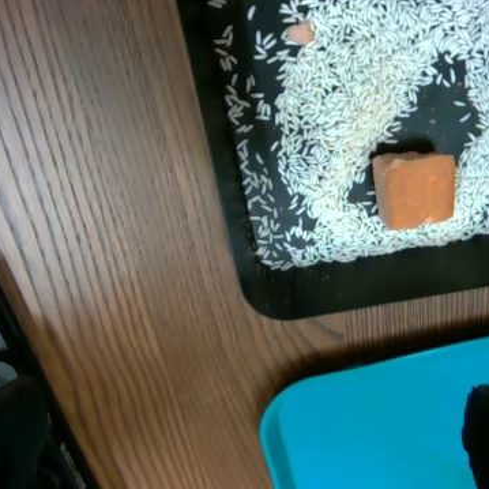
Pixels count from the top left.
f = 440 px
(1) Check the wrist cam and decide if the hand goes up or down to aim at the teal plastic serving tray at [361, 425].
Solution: down
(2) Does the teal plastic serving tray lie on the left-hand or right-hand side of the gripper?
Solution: right
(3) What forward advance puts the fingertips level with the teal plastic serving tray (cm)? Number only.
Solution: 16.1
